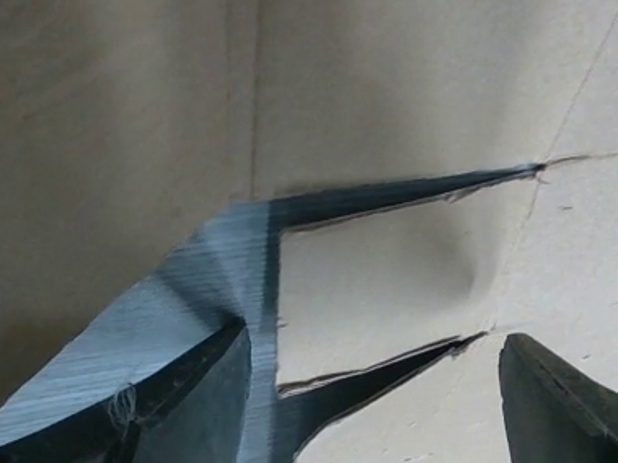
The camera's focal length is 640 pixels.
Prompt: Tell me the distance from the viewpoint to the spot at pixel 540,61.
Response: 0.105 metres

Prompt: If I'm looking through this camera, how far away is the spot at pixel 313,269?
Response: 0.123 metres

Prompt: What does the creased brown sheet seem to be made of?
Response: Cardboard

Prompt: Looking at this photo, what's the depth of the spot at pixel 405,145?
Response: 0.112 metres

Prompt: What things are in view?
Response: Creased, cut brown material with a flap, a bluish-grey surface beneath it, and two dark gripper fingers.

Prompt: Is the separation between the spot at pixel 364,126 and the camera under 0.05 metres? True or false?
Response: false

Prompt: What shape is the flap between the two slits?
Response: Roughly rectangular

